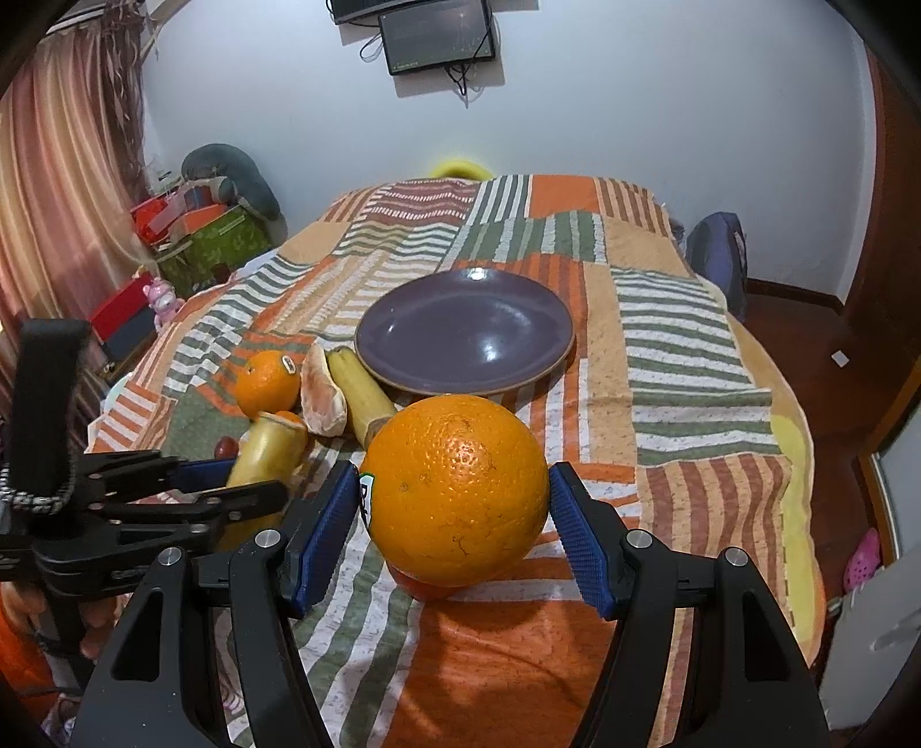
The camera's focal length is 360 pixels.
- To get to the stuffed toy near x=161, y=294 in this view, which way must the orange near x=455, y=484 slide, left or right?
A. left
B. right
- A. left
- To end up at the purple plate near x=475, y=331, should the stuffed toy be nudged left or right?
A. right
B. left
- A. right
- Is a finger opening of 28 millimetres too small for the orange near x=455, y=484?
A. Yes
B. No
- A. Yes
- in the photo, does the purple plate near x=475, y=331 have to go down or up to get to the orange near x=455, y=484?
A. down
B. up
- A. down
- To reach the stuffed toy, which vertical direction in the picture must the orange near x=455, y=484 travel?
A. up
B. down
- A. up
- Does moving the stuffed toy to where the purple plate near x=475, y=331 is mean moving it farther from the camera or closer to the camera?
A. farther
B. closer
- B. closer
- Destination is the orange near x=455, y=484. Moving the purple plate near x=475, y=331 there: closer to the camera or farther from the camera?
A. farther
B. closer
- B. closer
